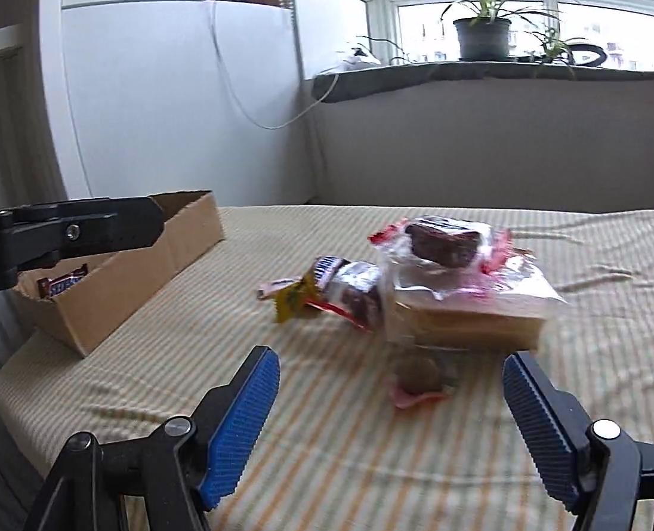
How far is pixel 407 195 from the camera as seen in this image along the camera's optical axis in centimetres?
88.0

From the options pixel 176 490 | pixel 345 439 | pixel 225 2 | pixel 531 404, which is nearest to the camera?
pixel 176 490

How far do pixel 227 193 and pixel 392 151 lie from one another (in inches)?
15.84

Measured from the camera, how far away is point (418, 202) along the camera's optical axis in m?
0.873

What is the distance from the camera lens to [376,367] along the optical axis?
225mm

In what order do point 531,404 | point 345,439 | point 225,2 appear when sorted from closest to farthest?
point 531,404
point 345,439
point 225,2

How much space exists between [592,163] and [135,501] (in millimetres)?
909

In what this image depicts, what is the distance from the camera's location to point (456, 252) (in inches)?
8.00

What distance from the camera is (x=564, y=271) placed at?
0.272 metres

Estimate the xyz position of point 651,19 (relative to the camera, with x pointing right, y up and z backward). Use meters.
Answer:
(1.276, 1.037, -0.787)

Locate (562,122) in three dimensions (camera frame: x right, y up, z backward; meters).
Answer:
(0.493, 0.311, -0.625)

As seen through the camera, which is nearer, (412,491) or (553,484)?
(553,484)

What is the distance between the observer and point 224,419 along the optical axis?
8.0 cm

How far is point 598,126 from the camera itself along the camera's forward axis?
1.926 ft

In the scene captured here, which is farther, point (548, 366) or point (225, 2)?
point (225, 2)

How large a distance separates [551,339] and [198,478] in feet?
0.747

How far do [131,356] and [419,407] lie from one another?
0.235m

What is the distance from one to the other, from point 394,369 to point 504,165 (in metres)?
0.683

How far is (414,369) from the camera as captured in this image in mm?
199

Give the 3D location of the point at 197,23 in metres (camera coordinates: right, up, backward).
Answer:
(-0.260, 0.439, -0.545)

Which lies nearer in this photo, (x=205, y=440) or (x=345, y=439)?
(x=205, y=440)

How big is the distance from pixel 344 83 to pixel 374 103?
93mm

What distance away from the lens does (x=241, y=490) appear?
16.0 centimetres
